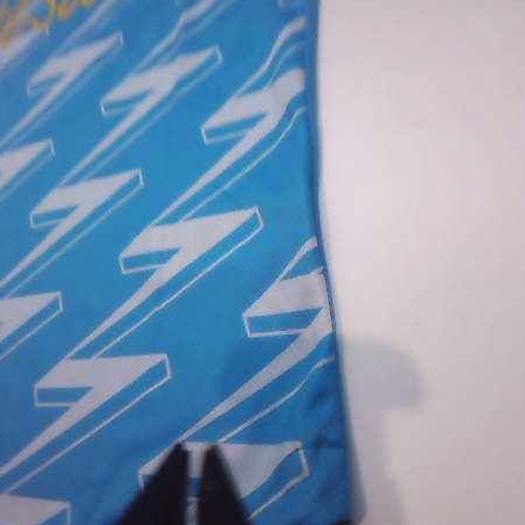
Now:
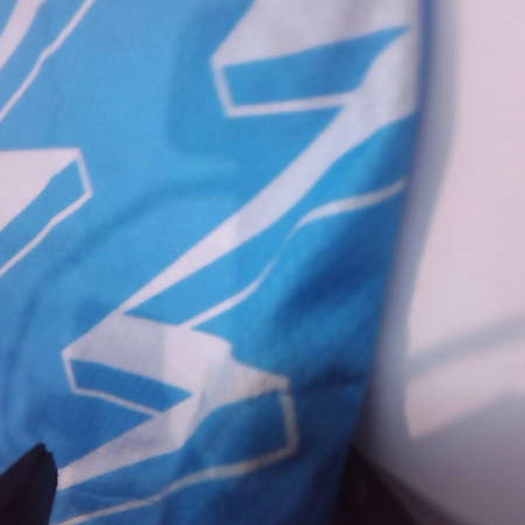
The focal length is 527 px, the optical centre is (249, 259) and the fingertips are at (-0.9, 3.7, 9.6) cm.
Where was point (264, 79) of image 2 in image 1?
[265, 322]
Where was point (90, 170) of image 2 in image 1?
[171, 364]
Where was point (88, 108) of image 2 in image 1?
[176, 334]
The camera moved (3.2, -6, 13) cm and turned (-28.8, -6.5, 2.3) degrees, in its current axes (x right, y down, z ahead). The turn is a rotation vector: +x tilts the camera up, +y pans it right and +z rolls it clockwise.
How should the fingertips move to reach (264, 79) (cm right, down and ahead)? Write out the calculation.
In image 1: (265, 322)
Lens distortion: small
Corrected for the turn = (265, 322) rotated by (28.8, 6.5, -2.3) degrees = (327, 43)
Shift in x = 327 - 264 = 63 px
Pixels from centre = 327 - 249 = 78 px
Depth = (focal length × move right - pixels from centre × move ahead) / shift = (527 × 3.2 - 78 × 13) / 63 = (1686.4 - 1014) / 63 = 672.4 / 63 = 10.7 cm
Right of the camera = (x - centre x) × depth / focal length = (264 - 249) × 10.7 / 527 = 0.3 cm
Down from the camera = (y - centre y) × depth / focal length = (79 - 259) × 10.7 / 527 = -3.7 cm
From the fingertips = (right, down, depth) - fingertips = (0.3, -3.7, 10.7) - (-0.9, 3.7, 9.6) = (1.2, -7.4, 1.1) cm
Is that point where the fingertips would close? no
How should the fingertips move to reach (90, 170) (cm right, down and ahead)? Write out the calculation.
In image 1: (171, 364)
Lens distortion: small
Corrected for the turn = (171, 364) rotated by (28.8, 6.5, -2.3) degrees = (230, 95)
Shift in x = 230 - 90 = 140 px
Pixels from centre = 230 - 249 = -19 px
Depth = (focal length × move right - pixels from centre × move ahead) / shift = (527 × 3.2 - (-19) × 13) / 140 = (1686.4 - (-247)) / 140 = 1933.4 / 140 = 13.8 cm
Right of the camera = (x - centre x) × depth / focal length = (90 - 249) × 13.8 / 527 = -4.2 cm
Down from the camera = (y - centre y) × depth / focal length = (170 - 259) × 13.8 / 527 = -2.3 cm
From the fingertips = (right, down, depth) - fingertips = (-4.2, -2.3, 13.8) - (-0.9, 3.7, 9.6) = (-3.3, -6.0, 4.2) cm
Is that point where the fingertips would close? no
